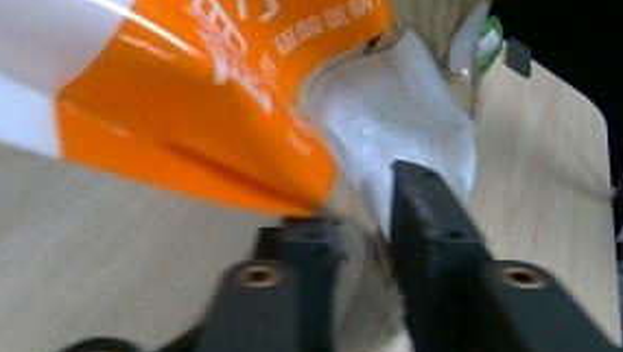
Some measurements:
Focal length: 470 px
<question>How far is the point at column 3, row 180 from where the picture was taken? A rough figure will do.</question>
<answer>Roughly 15 centimetres.</answer>
<question>In this picture, how far from the camera is the point at column 114, row 241? A rough figure will do.</question>
<answer>Roughly 15 centimetres.</answer>
<question>how far is it the point at column 114, row 241 to the point at column 3, row 180
A rough figure will do.</question>
<answer>Roughly 4 centimetres.</answer>
